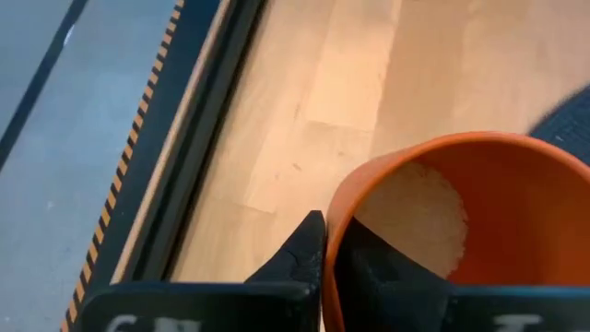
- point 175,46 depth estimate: 9in
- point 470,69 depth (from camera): 8in
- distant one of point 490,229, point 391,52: point 391,52
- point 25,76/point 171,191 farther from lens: point 25,76
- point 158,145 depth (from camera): 8in
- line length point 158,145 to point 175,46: 3in
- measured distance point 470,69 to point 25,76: 67in
